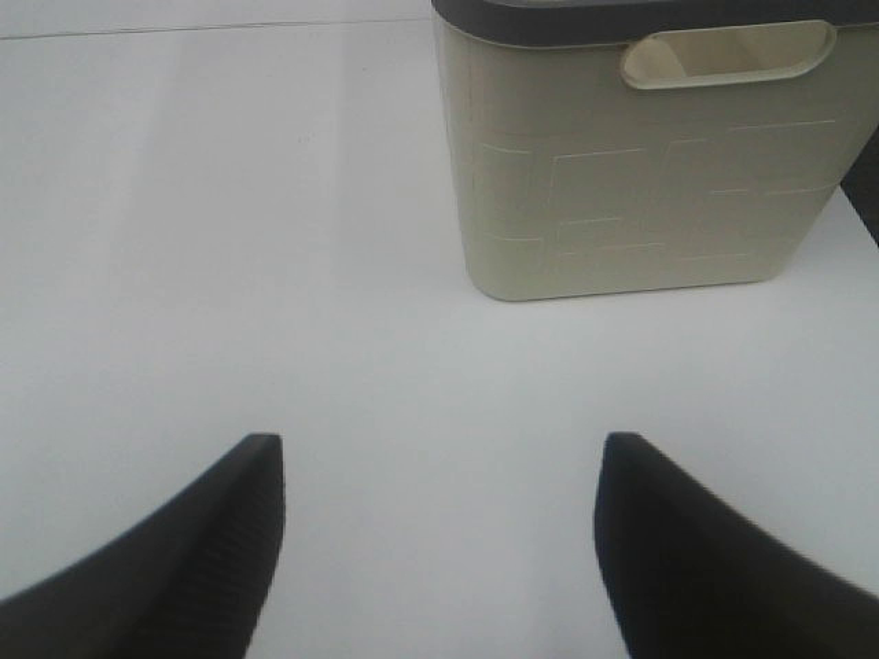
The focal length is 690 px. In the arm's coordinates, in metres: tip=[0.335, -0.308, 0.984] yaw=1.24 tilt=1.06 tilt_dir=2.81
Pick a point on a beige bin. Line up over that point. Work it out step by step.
Beige bin: pixel (647, 179)
Where the gripper would land: below the picture
Gap right in the picture ≈ 0.111 m
Gap up in the picture ≈ 0.221 m
Picture right, in the arm's axes = (cos(yaw), sin(yaw)) = (cos(1.24), sin(1.24)) = (0.325, 0.946)
Picture up, in the arm's axes = (-sin(yaw), cos(yaw)) = (-0.946, 0.325)
Move = gap right × picture right + gap up × picture up = 0.111 × (0.325, 0.946) + 0.221 × (-0.946, 0.325) = (-0.173, 0.177) m
Target = tip + move = (0.335, -0.308) + (-0.173, 0.177) = (0.162, -0.131) m
Distance to move = √((-0.173)² + 0.177²) = 0.248 m
Lined up already (within 0.02 m)? 0.248 ≥ 0.02, so no
